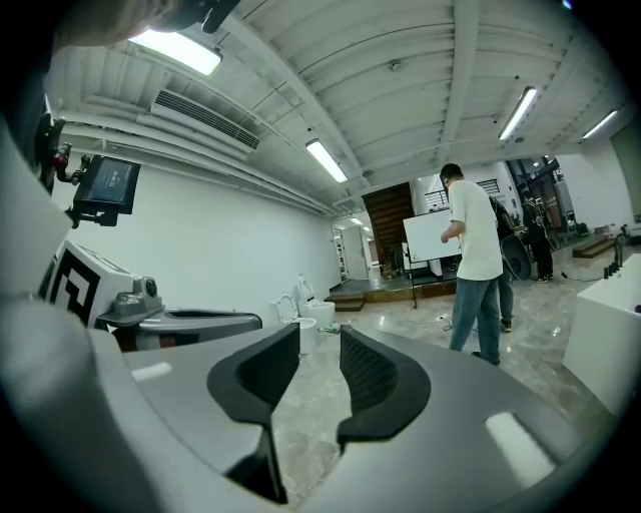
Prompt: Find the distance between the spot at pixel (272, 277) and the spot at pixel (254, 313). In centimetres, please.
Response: It comes to 66.6 centimetres.

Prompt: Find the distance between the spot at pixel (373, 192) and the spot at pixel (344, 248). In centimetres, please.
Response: It comes to 241.4 centimetres.

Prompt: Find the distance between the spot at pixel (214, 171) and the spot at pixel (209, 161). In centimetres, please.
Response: It comes to 45.3 centimetres.

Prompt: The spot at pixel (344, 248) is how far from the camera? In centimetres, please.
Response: The spot at pixel (344, 248) sits about 563.3 centimetres away.

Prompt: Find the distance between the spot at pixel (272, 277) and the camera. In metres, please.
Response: Close to 2.452 metres.

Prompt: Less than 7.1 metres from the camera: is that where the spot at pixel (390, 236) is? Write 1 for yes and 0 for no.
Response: 1

